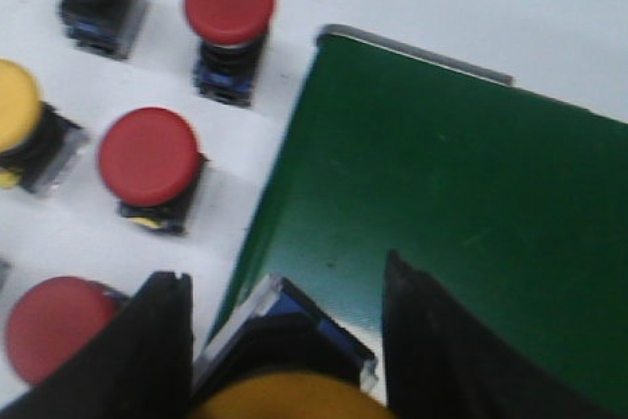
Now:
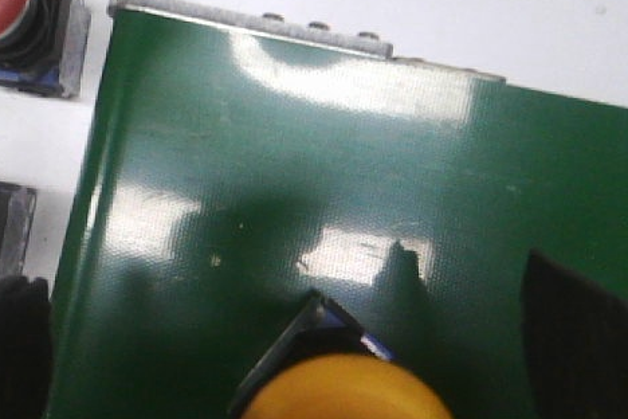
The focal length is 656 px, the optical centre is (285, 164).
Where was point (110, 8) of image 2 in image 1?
[321, 35]
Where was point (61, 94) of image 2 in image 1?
[244, 100]
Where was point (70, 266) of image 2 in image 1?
[275, 198]
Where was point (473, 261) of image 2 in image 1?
[558, 234]
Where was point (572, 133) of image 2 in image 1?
out of view
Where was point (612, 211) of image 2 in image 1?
out of view
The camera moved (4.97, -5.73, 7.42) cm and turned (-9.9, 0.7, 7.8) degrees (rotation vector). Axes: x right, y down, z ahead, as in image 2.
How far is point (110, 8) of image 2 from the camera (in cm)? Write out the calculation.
In image 1: (321, 35)
Lens distortion: small
Without the rotation = (321, 35) rotated by (9.9, -0.7, -7.8) degrees = (288, -91)
Disparity in x = 288 - 110 = 178 px
Pixels from centre = 288 - 285 = 3 px
Depth = (focal length * move right - pixels from centre * move ahead) / disparity = (656 * 4.97 - 3 * 7.42) / 178 = (3260.32 - 22.26) / 178 = 3238.06 / 178 = 18.2 cm
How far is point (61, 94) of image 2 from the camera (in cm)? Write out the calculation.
In image 1: (244, 100)
Lens distortion: small
Without the rotation = (244, 100) rotated by (9.9, -0.7, -7.8) degrees = (218, -10)
Disparity in x = 218 - 61 = 157 px
Pixels from centre = 218 - 285 = -67 px
Depth = (focal length * move right - pixels from centre * move ahead) / disparity = (656 * 4.97 - (-67) * 7.42) / 157 = (3260.32 - (-497.14)) / 157 = 3757.46 / 157 = 23.9 cm
